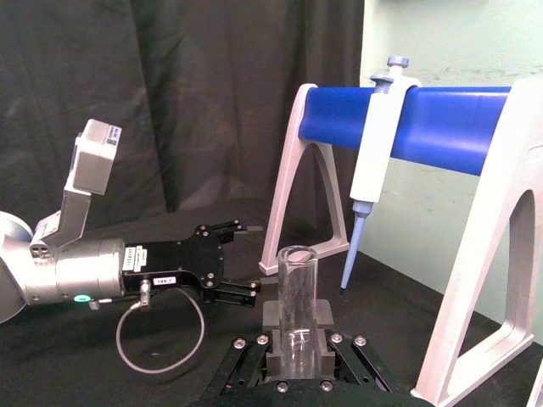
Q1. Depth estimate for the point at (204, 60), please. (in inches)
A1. Roughly 27.0 inches from the viewpoint.

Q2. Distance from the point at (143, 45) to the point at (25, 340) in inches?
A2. Looks like 20.2 inches.

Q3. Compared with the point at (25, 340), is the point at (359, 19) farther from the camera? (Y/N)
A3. Y

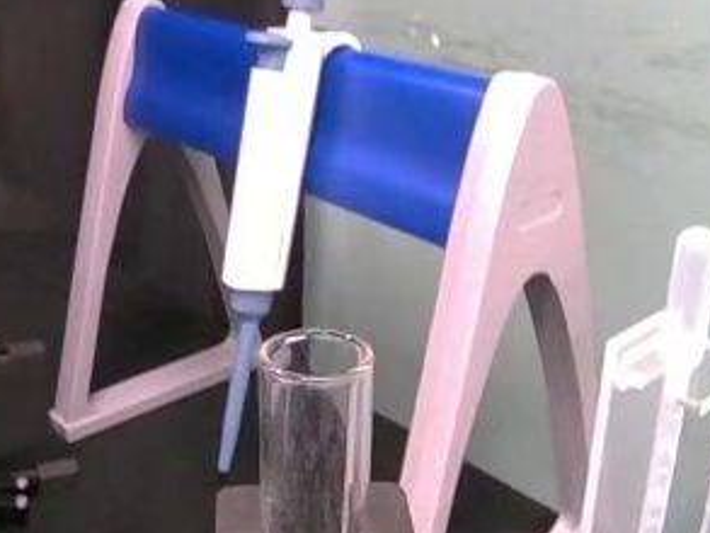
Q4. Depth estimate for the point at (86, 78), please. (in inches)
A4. Roughly 34.3 inches from the viewpoint.

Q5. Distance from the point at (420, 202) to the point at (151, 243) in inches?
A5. Looks like 25.1 inches.

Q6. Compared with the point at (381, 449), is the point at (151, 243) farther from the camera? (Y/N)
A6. Y

